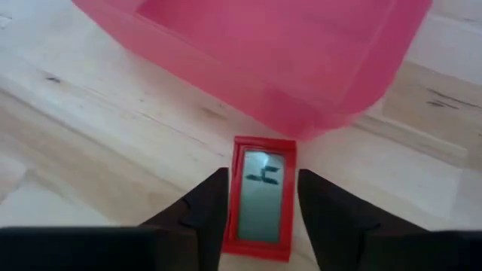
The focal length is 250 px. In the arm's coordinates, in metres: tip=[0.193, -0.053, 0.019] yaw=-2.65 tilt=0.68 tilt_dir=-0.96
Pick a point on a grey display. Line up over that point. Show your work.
Grey display: pixel (263, 168)
Where the gripper would land: (264, 183)
Error right in the picture ≈ 0.000 m
Error up in the picture ≈ 0.008 m
Picture right, in the arm's axes = (cos(yaw), sin(yaw)) = (cos(-2.65), sin(-2.65)) = (-0.882, -0.472)
Picture up, in the arm's axes = (-sin(yaw), cos(yaw)) = (0.472, -0.882)
Move = error right × picture right + error up × picture up = 0.000 × (-0.882, -0.472) + 0.008 × (0.472, -0.882) = (0.004, -0.007) m
Target = tip + move = (0.193, -0.053) + (0.004, -0.007) = (0.197, -0.060) m
Length of the move = √(0.004² + (-0.007)²) = 0.008 m
Lined up before the move (within 0.02 m)? 0.008 < 0.02, so yes
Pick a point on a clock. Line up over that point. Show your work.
Clock: pixel (258, 233)
Where the gripper would land: (264, 183)
Error right in the picture ≈ -0.004 m
Error up in the picture ≈ -0.024 m
Picture right, in the arm's axes = (cos(yaw), sin(yaw)) = (cos(-2.65), sin(-2.65)) = (-0.882, -0.472)
Picture up, in the arm's axes = (-sin(yaw), cos(yaw)) = (0.472, -0.882)
Move = error right × picture right + error up × picture up = -0.004 × (-0.882, -0.472) + (-0.024) × (0.472, -0.882) = (-0.008, 0.023) m
Target = tip + move = (0.193, -0.053) + (-0.008, 0.023) = (0.185, -0.030) m
Length of the move = √((-0.008)² + 0.023²) = 0.024 m
Lined up before the move (within 0.02 m)? 0.024 ≥ 0.02, so no
